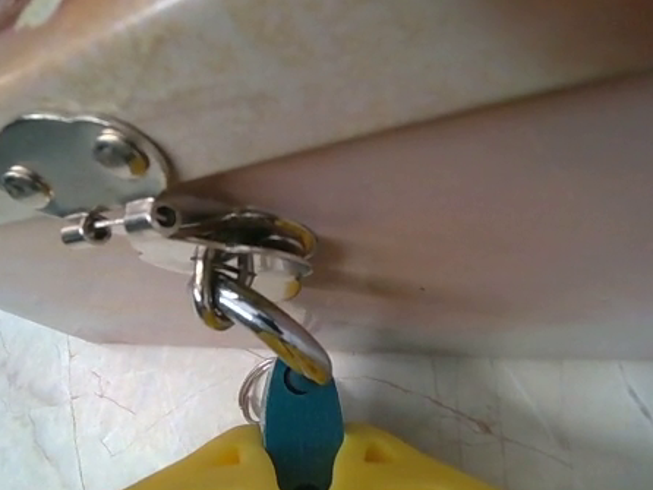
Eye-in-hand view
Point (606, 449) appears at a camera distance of 87 mm.
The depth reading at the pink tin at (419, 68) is 45 mm.
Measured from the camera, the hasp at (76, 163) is 61 mm away.
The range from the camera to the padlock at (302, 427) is 85 mm.
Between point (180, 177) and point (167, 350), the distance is 97 mm.
